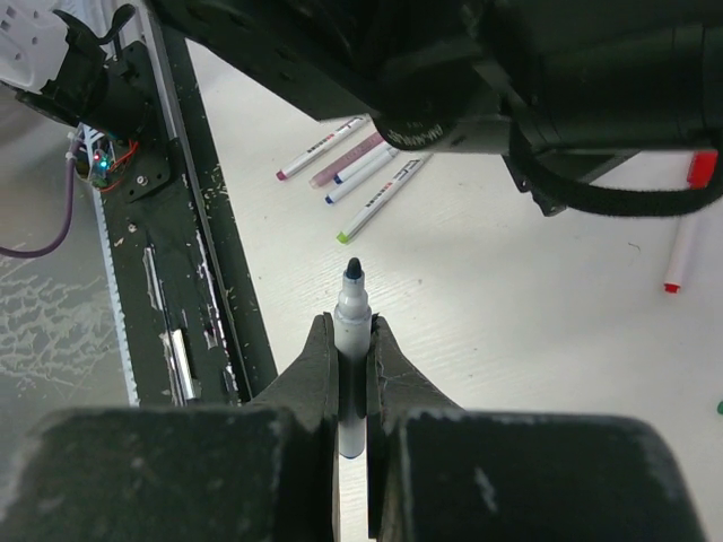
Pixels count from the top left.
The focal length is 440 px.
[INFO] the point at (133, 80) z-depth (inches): 19.8
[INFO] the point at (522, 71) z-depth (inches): 4.5
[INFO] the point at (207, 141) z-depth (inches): 18.9
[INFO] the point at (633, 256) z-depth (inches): 12.5
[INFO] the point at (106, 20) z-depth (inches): 22.0
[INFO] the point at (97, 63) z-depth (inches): 16.3
